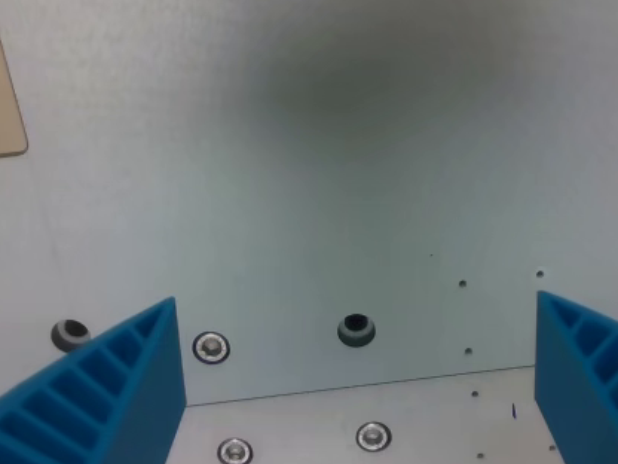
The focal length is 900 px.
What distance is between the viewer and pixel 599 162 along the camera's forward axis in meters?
0.400

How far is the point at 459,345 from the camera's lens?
0.437 meters

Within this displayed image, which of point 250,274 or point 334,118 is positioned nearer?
point 334,118

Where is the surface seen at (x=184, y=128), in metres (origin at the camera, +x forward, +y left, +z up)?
(0.398, 0.054, 0.045)

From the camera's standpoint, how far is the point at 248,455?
465 millimetres

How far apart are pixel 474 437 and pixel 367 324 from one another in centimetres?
8.7

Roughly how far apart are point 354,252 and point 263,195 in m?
0.050

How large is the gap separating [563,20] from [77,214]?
0.749 ft

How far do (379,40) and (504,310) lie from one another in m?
0.142

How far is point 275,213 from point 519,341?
13.5 centimetres

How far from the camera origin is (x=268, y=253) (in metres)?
0.420

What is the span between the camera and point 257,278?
425 mm

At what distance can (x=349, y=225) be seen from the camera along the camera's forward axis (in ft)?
1.357

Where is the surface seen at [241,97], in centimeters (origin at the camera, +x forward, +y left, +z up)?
(39.1, 2.9, 5.8)

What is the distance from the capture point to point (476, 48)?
381 mm

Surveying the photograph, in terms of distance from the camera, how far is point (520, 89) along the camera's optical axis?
0.388 m

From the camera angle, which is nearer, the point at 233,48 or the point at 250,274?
the point at 233,48

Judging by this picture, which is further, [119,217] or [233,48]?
[119,217]

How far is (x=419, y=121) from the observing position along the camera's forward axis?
0.394 metres

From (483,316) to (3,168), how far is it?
0.230 meters

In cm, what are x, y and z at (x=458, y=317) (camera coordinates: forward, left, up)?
(43.1, -7.2, -4.1)
